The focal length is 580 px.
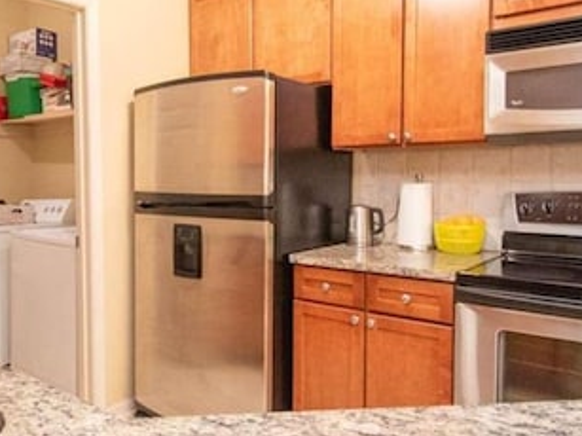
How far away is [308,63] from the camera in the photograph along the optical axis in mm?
2714

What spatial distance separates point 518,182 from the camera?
2.57 metres

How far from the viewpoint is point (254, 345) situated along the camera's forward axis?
7.83 ft

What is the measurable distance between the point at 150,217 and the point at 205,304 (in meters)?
0.51

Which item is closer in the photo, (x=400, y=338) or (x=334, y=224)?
(x=400, y=338)

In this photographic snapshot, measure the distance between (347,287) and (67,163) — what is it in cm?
226

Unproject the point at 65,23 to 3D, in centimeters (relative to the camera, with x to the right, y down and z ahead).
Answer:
(-147, -126, 366)

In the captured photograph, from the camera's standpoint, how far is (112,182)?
2712mm

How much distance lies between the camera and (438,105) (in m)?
2.40

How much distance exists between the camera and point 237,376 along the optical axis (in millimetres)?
2424

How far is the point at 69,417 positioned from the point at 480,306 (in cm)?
162

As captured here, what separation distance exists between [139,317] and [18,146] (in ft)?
5.97

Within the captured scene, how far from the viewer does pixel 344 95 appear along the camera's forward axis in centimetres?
261

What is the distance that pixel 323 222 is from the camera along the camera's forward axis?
2696 millimetres

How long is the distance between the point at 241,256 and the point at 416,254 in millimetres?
737

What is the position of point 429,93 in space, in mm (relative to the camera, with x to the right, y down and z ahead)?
(538, -491, 2412)

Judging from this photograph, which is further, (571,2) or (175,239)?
(175,239)

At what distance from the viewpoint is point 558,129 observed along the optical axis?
2156 millimetres

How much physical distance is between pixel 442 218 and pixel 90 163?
1.63 metres

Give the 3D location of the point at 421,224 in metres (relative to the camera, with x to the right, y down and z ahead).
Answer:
(0.56, 0.03, 2.64)
